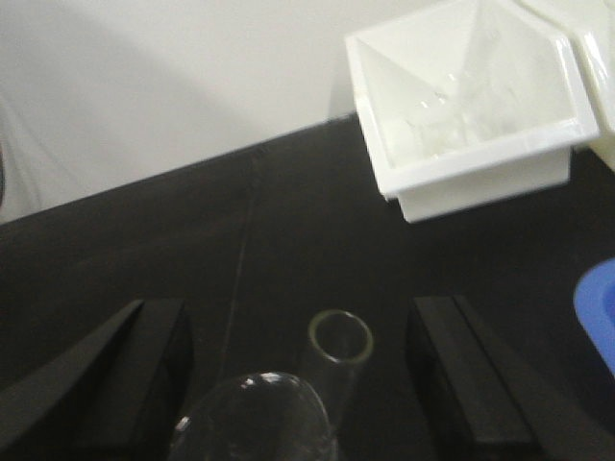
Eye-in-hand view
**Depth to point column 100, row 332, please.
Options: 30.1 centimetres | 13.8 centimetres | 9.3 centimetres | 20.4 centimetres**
9.3 centimetres

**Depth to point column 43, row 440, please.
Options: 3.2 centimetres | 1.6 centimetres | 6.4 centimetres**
6.4 centimetres

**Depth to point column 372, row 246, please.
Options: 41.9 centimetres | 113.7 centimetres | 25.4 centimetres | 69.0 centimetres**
41.9 centimetres

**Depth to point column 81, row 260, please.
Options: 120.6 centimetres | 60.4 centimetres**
60.4 centimetres

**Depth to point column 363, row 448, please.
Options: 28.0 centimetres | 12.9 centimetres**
28.0 centimetres

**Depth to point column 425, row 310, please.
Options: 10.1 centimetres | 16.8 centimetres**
10.1 centimetres

